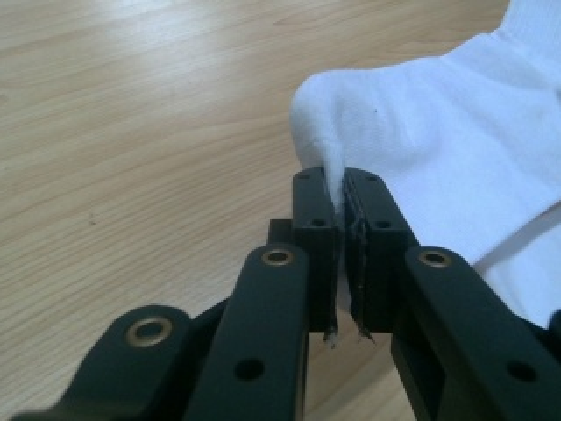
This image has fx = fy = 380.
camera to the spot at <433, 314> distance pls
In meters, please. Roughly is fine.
The depth is 0.06 meters.

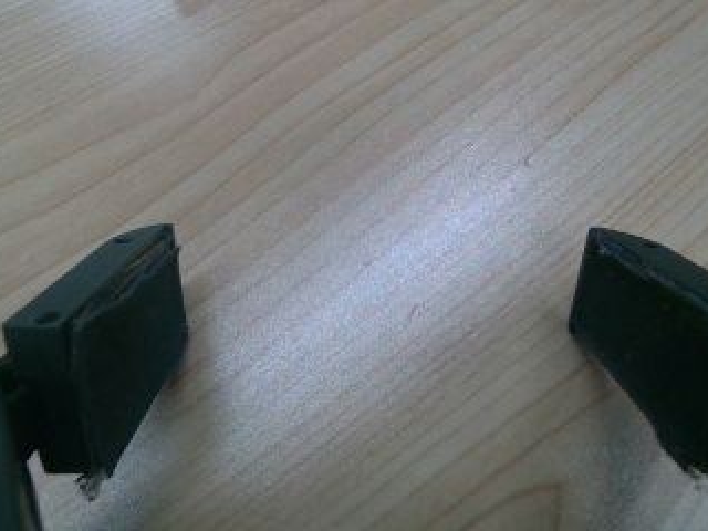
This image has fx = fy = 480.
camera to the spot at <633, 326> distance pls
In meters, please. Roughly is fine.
The depth is 0.08 meters.

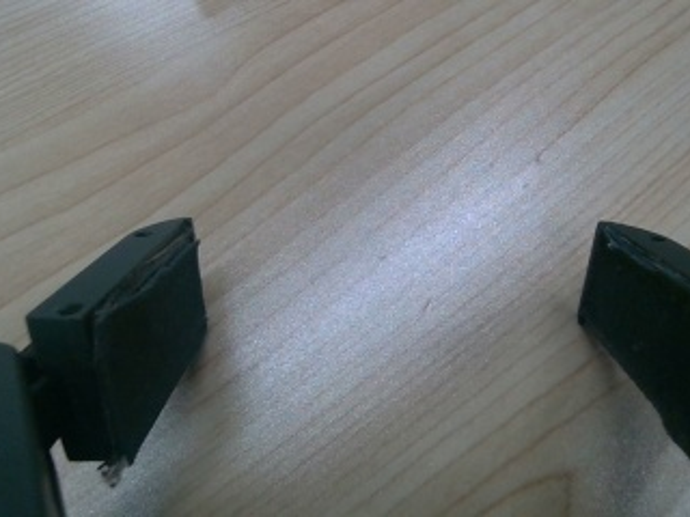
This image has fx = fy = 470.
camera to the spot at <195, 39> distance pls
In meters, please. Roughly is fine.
The depth is 0.14 meters.

